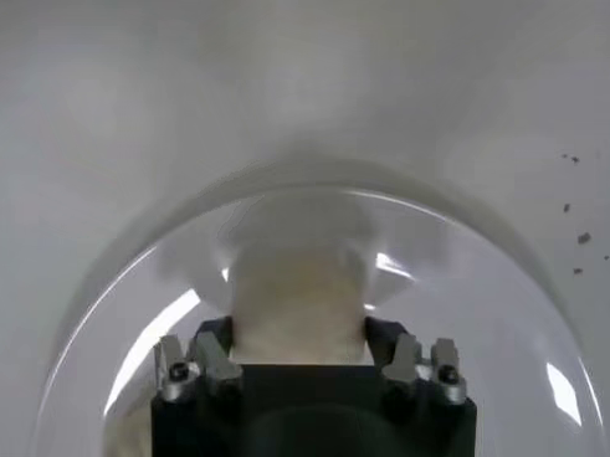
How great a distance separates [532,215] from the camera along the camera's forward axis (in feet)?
0.857

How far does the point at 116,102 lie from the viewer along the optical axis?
9.43 inches

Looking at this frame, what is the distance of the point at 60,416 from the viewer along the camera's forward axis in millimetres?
215

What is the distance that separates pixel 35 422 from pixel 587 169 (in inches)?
14.64

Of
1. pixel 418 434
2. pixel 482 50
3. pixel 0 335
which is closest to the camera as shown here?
pixel 418 434

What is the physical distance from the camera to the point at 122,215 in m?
0.238

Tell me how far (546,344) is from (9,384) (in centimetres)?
31.8

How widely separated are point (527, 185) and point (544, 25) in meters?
0.103

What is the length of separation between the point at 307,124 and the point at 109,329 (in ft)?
0.543

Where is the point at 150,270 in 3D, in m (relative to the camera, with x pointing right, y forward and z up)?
(-0.086, 0.220, -0.023)

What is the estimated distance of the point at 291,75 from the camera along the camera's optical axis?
250 millimetres

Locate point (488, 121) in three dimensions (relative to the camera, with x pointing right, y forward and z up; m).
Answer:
(0.114, 0.261, 0.067)

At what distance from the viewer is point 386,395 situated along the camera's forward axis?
0.153 meters

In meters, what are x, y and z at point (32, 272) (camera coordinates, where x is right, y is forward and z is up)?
(-0.163, 0.232, -0.026)

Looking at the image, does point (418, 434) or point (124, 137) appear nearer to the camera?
point (418, 434)

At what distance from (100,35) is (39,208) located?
11.1 centimetres

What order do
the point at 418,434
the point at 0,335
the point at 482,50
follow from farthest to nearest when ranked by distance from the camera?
the point at 482,50, the point at 0,335, the point at 418,434

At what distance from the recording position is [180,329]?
23.0cm

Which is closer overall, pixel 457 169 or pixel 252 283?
pixel 252 283

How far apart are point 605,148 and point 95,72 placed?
1.054 feet

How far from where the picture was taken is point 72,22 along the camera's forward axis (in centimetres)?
23.8

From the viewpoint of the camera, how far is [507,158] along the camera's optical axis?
0.261 metres
